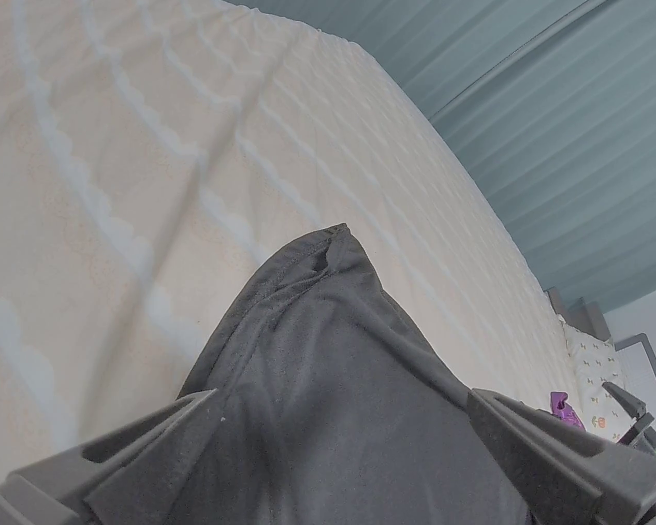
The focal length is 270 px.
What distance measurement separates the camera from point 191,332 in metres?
0.14

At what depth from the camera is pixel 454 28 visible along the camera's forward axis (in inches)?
36.34

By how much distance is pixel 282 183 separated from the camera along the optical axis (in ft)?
0.79

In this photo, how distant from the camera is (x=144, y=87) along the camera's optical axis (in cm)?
18.7

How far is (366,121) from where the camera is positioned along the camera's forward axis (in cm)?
46.8

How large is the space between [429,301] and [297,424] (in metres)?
0.23

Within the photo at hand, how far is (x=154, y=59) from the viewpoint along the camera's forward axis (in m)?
0.20

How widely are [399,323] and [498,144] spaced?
1346 millimetres

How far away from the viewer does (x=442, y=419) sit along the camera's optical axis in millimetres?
218

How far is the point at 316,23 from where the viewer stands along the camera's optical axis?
1168 millimetres

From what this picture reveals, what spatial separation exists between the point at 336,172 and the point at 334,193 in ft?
0.13

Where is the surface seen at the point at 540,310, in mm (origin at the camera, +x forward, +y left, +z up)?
(831, -798, -182)

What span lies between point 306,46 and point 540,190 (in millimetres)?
1323

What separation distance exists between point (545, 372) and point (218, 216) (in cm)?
84.4

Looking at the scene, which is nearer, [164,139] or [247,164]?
[164,139]

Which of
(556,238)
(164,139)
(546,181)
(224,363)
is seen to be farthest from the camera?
(556,238)

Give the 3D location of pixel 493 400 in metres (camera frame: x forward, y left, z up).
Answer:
(0.075, -0.055, -0.047)

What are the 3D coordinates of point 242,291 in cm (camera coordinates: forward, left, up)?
(16.5, 5.4, -1.8)

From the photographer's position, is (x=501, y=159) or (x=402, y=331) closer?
(x=402, y=331)

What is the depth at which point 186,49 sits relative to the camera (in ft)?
0.79

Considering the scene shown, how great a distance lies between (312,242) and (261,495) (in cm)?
17.6

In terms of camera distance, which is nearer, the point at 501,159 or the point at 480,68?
the point at 480,68

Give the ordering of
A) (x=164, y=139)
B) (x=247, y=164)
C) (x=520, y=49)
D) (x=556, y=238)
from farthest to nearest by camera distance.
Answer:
1. (x=556, y=238)
2. (x=520, y=49)
3. (x=247, y=164)
4. (x=164, y=139)
